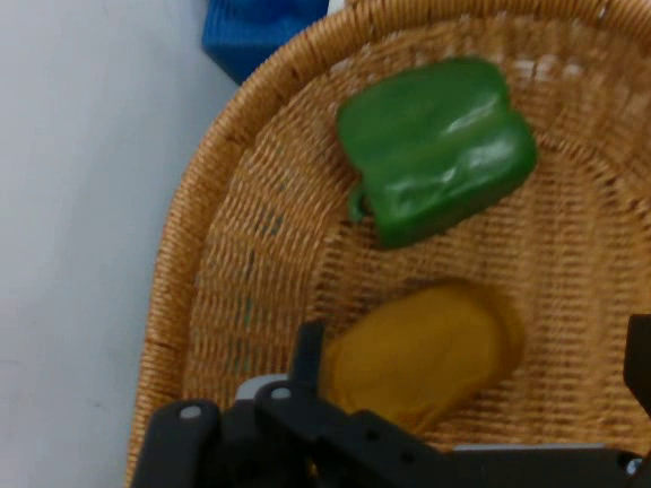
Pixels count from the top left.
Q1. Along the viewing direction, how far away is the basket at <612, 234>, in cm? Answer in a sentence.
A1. Measured from the camera, the basket at <612, 234> is 31.0 cm away.

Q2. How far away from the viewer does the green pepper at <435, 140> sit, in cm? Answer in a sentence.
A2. The range from the camera to the green pepper at <435, 140> is 27.8 cm.

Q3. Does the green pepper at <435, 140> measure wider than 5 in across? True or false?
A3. false

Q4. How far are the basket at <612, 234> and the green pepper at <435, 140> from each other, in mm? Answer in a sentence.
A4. The vector from the basket at <612, 234> to the green pepper at <435, 140> has a length of 96 mm.

